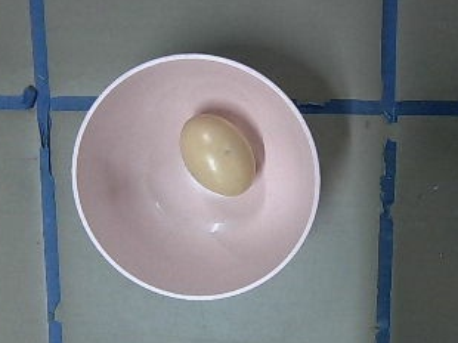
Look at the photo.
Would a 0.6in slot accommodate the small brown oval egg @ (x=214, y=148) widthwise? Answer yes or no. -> no
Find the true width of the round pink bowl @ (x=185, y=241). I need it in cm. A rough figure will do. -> 15cm
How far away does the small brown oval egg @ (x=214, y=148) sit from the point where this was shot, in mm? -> 437mm
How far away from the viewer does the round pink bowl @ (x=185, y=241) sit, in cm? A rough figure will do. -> 47cm
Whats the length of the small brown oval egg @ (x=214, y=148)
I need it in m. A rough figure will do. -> 0.06m
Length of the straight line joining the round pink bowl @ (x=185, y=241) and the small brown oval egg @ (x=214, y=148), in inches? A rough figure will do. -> 3in
